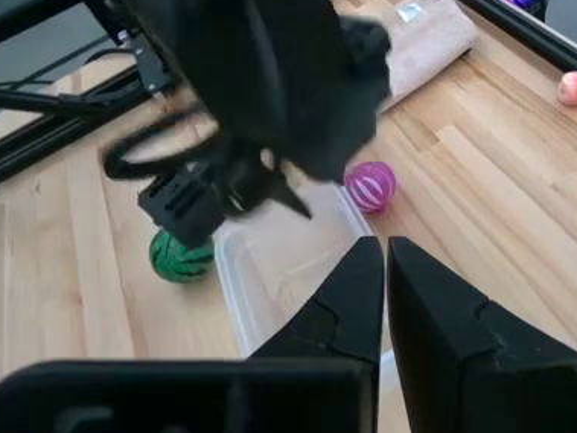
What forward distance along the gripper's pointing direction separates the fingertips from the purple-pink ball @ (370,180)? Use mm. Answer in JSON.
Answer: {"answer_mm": 334}
